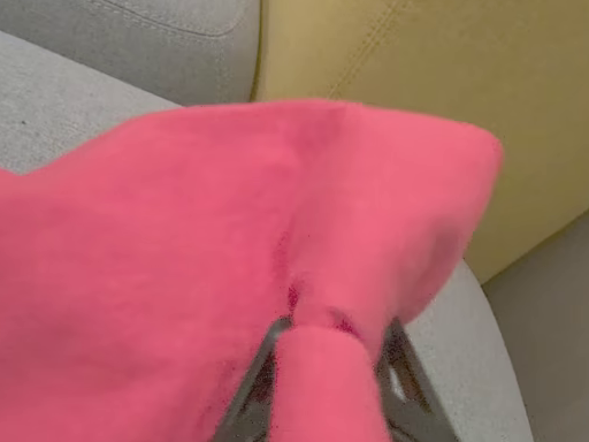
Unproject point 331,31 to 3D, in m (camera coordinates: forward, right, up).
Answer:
(0.427, 0.028, 0.135)

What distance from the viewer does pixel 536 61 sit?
15.29 inches

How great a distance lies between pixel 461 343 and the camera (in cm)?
34.2

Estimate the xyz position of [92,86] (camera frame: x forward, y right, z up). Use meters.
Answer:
(0.319, -0.107, 0.070)

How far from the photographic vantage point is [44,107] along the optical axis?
10.95 inches

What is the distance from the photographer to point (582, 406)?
0.486 meters

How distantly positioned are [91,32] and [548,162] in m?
0.359

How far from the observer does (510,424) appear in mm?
320

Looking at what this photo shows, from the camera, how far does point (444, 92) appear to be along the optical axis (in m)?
0.405

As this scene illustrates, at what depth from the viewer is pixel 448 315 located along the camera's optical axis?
357mm

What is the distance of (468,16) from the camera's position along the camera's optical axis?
0.369 m

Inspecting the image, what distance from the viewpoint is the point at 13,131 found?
0.256 meters

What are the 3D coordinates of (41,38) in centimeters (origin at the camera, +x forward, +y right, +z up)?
(41.1, -17.1, 12.3)
